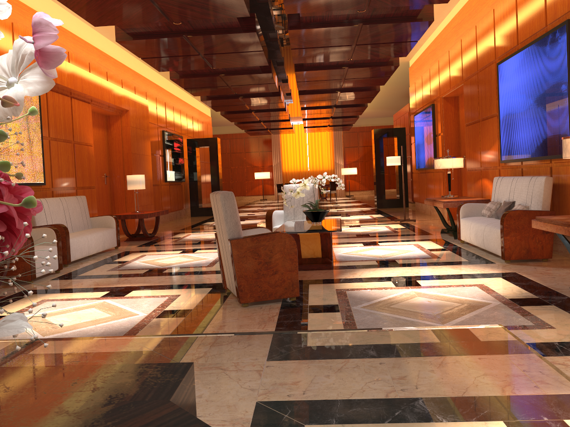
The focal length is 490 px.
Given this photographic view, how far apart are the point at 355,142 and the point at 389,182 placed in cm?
286

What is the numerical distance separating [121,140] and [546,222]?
29.5ft

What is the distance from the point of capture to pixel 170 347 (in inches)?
34.6

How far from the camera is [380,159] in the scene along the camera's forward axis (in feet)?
50.5

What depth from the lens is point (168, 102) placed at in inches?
573

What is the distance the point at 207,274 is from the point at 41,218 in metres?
2.83

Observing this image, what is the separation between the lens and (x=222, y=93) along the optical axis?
12.4 meters

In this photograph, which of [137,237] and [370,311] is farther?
[137,237]

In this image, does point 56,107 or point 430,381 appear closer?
point 430,381

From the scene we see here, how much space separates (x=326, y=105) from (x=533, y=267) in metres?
11.5

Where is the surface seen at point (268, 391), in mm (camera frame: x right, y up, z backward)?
(-23, -272, -676)

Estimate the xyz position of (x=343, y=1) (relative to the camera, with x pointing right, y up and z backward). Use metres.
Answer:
(0.74, 2.46, -6.32)

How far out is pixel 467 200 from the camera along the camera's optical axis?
290 inches

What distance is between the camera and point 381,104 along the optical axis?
71.3 ft

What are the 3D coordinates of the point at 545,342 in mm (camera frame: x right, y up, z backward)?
(1547, -881, -2925)

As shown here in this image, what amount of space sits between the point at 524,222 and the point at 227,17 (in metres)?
4.53

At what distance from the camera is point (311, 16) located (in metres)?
7.14

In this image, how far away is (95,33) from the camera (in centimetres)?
977

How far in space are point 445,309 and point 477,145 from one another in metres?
5.29

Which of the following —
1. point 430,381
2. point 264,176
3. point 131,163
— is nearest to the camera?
point 430,381

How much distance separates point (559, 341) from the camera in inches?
115

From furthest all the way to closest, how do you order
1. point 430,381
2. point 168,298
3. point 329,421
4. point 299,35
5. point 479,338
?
point 299,35
point 168,298
point 479,338
point 430,381
point 329,421

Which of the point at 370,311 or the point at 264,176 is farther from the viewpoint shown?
the point at 264,176
